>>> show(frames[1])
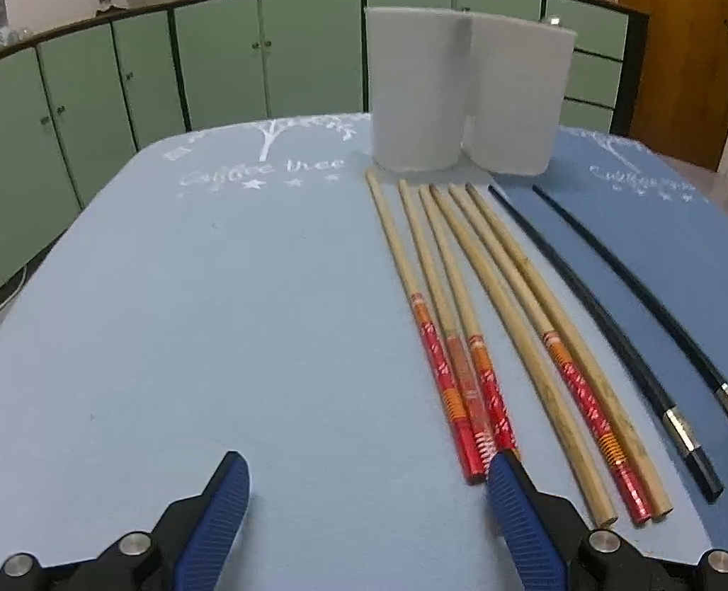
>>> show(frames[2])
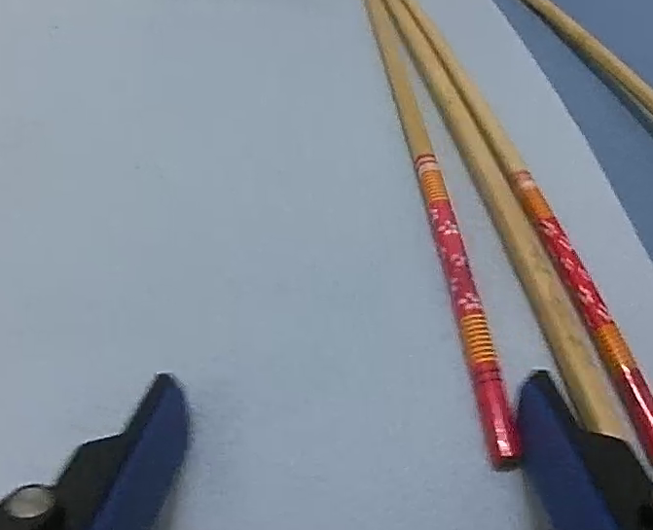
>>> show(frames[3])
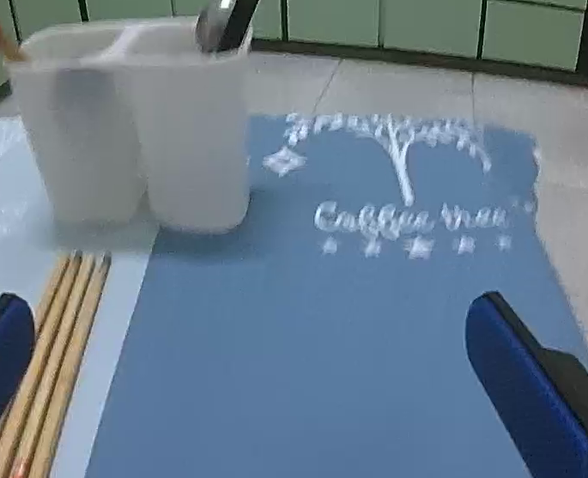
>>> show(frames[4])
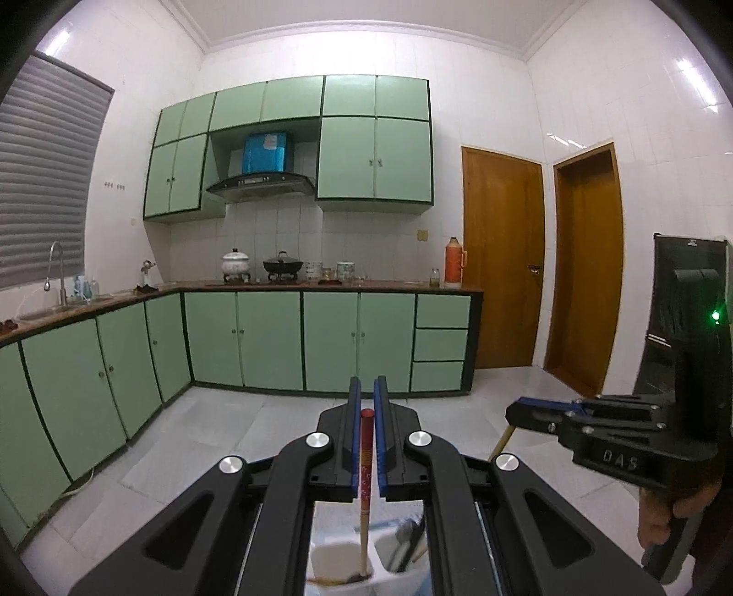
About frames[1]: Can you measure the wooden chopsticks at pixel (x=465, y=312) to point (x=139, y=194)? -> ~10.6 inches.
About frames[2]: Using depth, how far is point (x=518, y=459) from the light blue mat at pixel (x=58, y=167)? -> ~6.1 inches.
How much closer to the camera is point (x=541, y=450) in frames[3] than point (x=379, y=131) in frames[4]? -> 62.3 inches.
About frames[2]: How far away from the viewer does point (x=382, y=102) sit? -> ~7.5 inches.
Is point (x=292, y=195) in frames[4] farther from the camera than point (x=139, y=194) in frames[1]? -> Yes.
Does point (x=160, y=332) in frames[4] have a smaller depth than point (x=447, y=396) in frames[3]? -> No.
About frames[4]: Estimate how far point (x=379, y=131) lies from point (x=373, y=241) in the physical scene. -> ~35.4 inches.
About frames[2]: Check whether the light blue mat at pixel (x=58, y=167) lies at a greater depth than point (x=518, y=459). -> Yes.
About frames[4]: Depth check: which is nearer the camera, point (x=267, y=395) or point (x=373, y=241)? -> Point (x=267, y=395).
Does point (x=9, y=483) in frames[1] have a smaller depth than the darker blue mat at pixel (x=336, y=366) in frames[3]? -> Yes.
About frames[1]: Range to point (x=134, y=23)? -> ~56.4 inches.
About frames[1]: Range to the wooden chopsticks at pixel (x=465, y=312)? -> ~7.3 inches.
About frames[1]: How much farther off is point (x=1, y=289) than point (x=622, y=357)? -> ~35.1 inches.
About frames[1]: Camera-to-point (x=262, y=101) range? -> ~75.0 inches.
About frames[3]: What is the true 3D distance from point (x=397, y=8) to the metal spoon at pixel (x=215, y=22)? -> ~63.2 inches.
